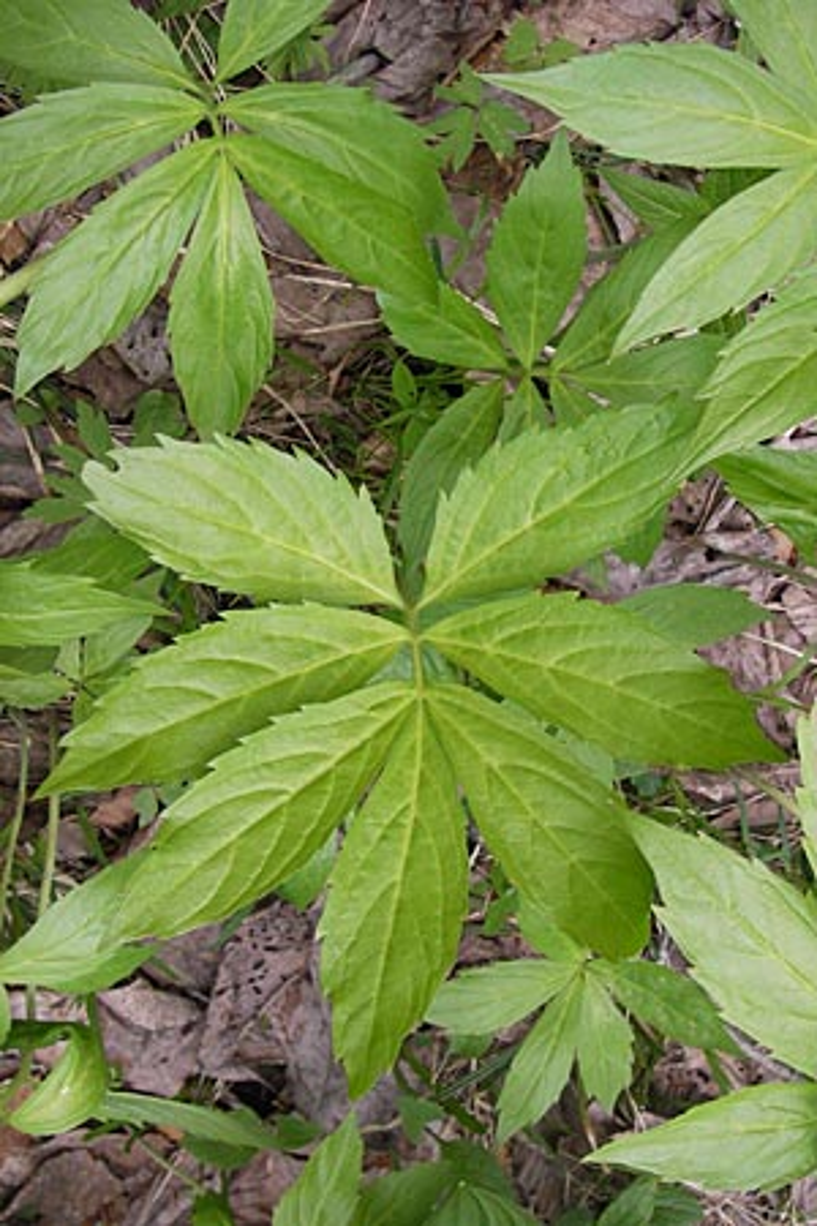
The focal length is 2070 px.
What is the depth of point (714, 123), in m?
0.46
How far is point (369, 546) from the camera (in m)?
0.47
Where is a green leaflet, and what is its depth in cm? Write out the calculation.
Location: (396, 905)
Edge pixels: (358, 1093), (420, 704)
Apparent size = √((420 - 358)² + (1093 - 704)²) = 394 px
Actual size ≈ 8.5 cm
Distance = focal length · actual size / apparent size = 2070 · 8.5 / 394 = 44.7 cm
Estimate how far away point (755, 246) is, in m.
0.46
